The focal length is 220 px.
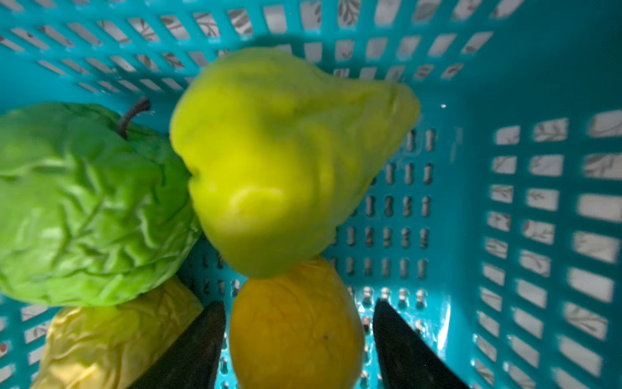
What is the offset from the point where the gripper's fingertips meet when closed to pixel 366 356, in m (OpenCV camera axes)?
(0.038, 0.036, 0.026)

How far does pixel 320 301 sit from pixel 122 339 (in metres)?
0.070

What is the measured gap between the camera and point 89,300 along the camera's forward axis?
7.1 centimetres

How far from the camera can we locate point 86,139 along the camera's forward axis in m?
0.062

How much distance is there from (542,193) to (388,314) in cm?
6.7

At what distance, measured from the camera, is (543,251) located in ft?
0.245

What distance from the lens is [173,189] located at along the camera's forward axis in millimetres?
75

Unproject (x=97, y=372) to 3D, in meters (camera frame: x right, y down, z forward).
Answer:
(-0.065, 0.055, 0.070)

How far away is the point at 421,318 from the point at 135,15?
0.543 feet

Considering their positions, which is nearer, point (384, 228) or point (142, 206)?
point (142, 206)

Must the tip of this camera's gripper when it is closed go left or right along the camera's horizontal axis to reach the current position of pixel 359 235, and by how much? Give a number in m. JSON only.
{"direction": "right", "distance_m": 0.032}

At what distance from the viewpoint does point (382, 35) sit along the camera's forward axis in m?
0.070

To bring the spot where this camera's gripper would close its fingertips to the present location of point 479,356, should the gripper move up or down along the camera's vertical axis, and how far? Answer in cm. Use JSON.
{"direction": "down", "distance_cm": 2.0}

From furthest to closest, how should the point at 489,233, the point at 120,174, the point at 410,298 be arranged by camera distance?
the point at 410,298, the point at 489,233, the point at 120,174

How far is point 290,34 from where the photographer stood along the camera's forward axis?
0.070 m

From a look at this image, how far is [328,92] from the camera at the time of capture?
0.208 feet

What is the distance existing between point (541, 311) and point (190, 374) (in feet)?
0.380

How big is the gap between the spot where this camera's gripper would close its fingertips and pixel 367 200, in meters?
0.060

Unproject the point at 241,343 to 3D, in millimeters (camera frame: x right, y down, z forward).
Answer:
(-19, 48, 73)

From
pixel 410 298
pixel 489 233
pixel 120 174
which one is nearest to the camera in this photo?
pixel 120 174

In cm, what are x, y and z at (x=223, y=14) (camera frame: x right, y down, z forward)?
(-2.2, -4.7, 6.3)

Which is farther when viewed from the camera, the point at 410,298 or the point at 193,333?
the point at 410,298

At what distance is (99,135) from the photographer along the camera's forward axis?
67 millimetres

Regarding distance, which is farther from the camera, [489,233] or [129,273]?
[489,233]

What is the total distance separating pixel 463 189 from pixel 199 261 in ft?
0.464

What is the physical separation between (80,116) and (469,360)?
18.4 centimetres

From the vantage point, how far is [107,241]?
6.2cm
